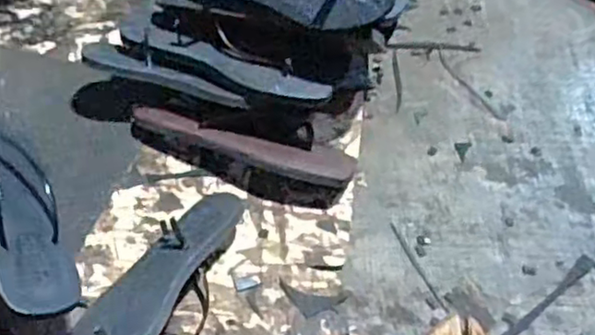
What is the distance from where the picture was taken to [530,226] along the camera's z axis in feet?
2.54

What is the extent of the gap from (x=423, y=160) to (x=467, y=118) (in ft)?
0.31

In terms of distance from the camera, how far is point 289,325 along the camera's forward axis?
646mm

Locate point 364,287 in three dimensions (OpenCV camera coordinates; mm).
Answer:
(70, 128, 696)

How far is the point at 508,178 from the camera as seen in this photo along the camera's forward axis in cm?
81.6

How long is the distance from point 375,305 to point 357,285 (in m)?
0.03

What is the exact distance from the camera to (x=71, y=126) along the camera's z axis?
775mm

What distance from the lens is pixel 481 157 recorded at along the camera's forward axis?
2.736 ft

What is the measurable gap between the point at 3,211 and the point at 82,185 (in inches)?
5.34

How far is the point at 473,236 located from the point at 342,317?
19.1cm

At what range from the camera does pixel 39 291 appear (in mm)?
559

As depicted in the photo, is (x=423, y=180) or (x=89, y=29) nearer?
(x=423, y=180)

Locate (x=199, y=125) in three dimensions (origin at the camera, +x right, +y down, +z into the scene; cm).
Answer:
(-11.6, -4.8, 76.5)

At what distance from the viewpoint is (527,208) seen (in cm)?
79.2

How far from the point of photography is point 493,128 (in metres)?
0.87

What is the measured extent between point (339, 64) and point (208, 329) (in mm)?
317

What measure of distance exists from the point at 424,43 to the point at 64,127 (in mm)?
508

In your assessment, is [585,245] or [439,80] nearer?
[585,245]

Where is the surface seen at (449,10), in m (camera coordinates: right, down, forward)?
(0.218, -0.227, 1.014)

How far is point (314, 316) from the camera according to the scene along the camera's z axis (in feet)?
2.17

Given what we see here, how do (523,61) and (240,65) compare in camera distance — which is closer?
(240,65)
